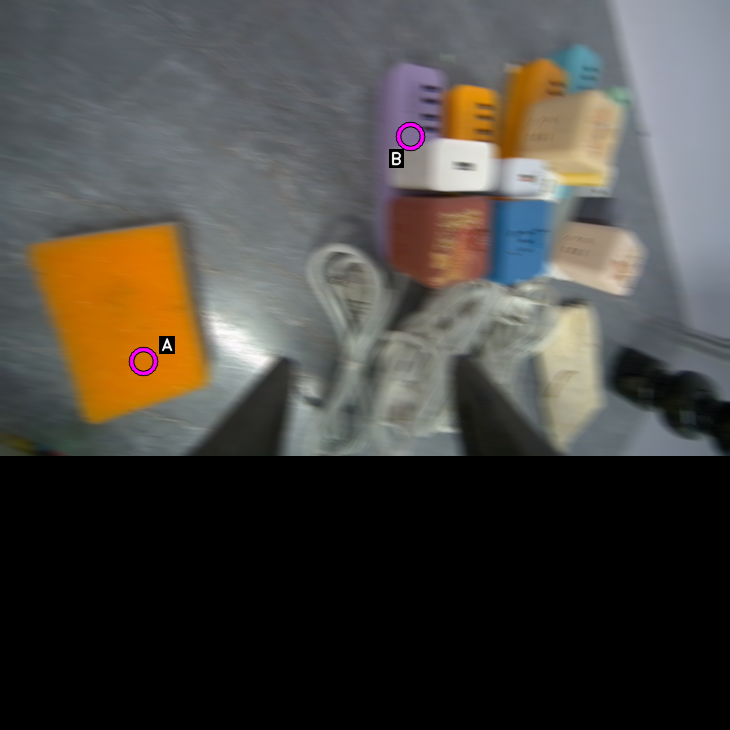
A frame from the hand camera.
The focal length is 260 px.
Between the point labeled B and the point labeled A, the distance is ten inches.
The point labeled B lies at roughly nine inches from the camera.
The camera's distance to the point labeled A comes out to seven inches.
